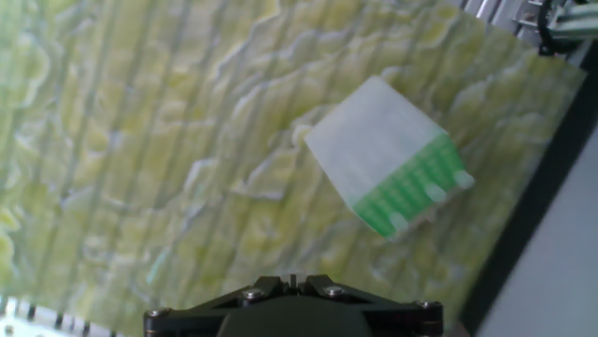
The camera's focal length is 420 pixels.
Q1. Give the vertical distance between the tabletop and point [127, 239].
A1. Approx. 0.0 centimetres

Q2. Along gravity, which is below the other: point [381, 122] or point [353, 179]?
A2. Point [381, 122]

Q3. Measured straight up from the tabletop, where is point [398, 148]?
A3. Approx. 13.5 centimetres

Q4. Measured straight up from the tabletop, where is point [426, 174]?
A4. Approx. 13.5 centimetres

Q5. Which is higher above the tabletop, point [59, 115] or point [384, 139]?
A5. Point [384, 139]

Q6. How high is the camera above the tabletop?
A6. Approx. 55.9 centimetres

